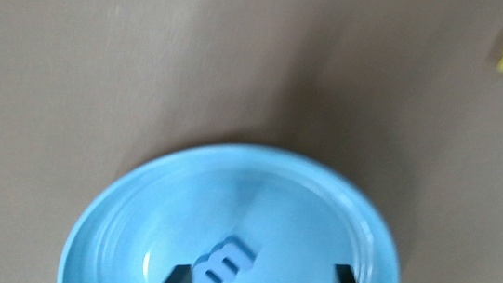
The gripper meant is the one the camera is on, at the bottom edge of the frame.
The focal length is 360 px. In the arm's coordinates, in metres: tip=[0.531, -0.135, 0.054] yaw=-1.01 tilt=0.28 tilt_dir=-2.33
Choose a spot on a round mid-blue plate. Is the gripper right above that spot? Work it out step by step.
Round mid-blue plate: pixel (262, 219)
Going straight down, the gripper lands at: (261, 216)
Gap right in the image: about 0.001 m
Gap up in the image: about -0.003 m
Image right, in the arm's axes = (cos(yaw), sin(yaw)) = (cos(-1.01), sin(-1.01)) = (0.532, -0.847)
Image up, in the arm's axes = (-sin(yaw), cos(yaw)) = (0.847, 0.532)
Move = gap right * image right + gap up * image up = 0.001 * (0.532, -0.847) + (-0.003) * (0.847, 0.532) = (-0.002, -0.002) m
Target = tip + move = (0.531, -0.135) + (-0.002, -0.002) = (0.529, -0.137) m
Distance to move = sqrt((-0.002)^2 + (-0.002)^2) = 0.003 m
Lined up (within 0.02 m)? 0.003 < 0.02, so yes
